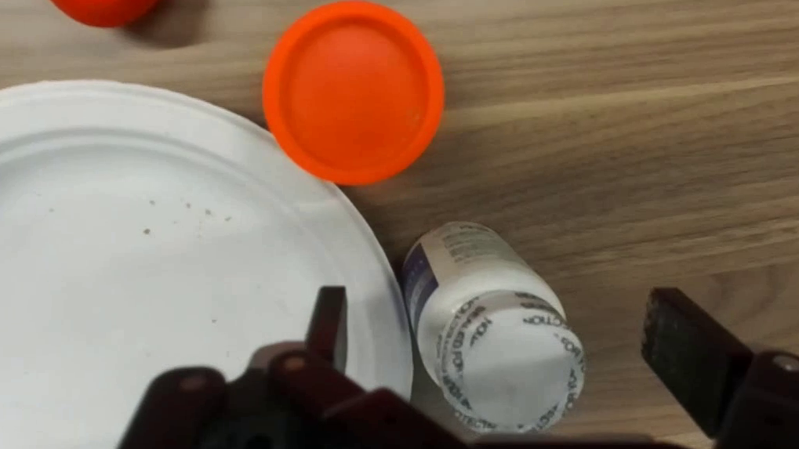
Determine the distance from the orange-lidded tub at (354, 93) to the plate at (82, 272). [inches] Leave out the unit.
5.3
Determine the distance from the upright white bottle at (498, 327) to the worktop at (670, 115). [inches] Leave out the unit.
5.2
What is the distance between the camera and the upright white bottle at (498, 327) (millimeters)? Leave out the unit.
151
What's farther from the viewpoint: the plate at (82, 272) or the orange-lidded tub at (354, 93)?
plate
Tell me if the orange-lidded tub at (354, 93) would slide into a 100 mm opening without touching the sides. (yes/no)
Yes
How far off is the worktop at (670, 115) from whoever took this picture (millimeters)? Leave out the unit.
226
